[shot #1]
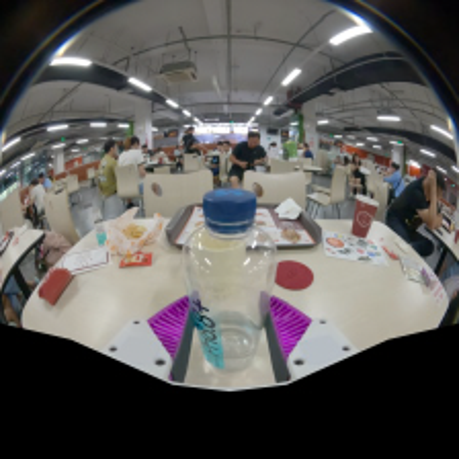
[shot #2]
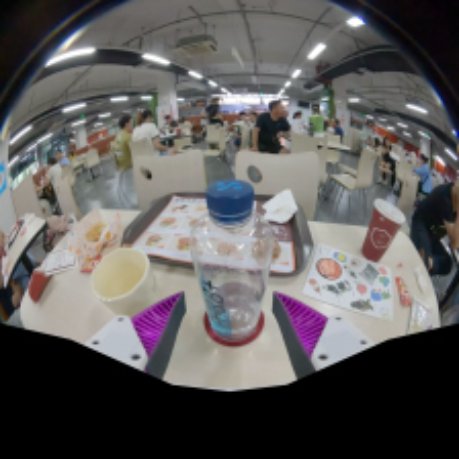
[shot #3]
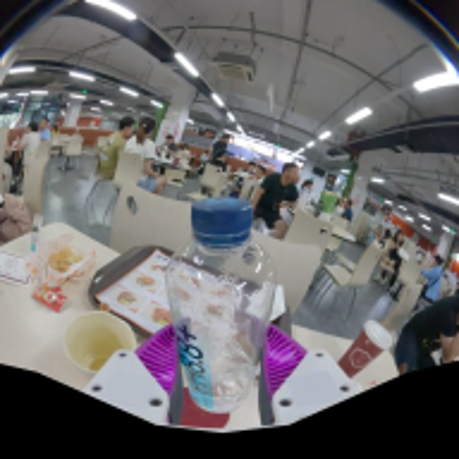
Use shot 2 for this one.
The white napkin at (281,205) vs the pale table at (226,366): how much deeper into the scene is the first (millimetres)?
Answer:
Measured from the camera, the white napkin at (281,205) sits behind the pale table at (226,366) by 263 millimetres.
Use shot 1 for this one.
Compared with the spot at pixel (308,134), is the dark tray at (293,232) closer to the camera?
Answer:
yes
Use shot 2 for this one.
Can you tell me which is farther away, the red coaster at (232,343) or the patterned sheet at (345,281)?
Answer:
Between the patterned sheet at (345,281) and the red coaster at (232,343), the one that lies farther from the camera is the patterned sheet.
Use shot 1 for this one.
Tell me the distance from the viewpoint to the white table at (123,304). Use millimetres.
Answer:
Relative to the camera, the white table at (123,304) sits at a depth of 252 millimetres.
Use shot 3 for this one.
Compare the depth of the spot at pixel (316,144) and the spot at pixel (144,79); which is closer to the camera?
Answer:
Looking at the spot at pixel (316,144) and the spot at pixel (144,79), what sits nearer the lens is the spot at pixel (144,79).
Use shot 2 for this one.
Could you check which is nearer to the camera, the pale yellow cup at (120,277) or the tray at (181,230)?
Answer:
Comparing the pale yellow cup at (120,277) with the tray at (181,230), the nearer to the camera is the pale yellow cup.
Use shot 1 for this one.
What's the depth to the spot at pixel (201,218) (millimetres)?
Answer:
Along the camera's viewing axis, the spot at pixel (201,218) is 579 millimetres out.
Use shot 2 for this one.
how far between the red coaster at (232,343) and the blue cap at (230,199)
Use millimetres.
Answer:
The Euclidean distance from the red coaster at (232,343) to the blue cap at (230,199) measures 207 millimetres.
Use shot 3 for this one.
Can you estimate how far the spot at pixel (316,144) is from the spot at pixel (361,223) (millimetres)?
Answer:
The Euclidean distance from the spot at pixel (361,223) to the spot at pixel (316,144) measures 3174 millimetres.
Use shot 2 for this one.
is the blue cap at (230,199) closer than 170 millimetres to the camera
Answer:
yes
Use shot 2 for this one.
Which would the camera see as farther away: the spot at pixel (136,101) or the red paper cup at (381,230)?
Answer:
Comparing the red paper cup at (381,230) and the spot at pixel (136,101), the more distant object is the spot at pixel (136,101).
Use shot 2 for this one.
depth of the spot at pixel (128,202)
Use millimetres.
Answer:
Looking through the camera, the spot at pixel (128,202) is about 2533 millimetres away.
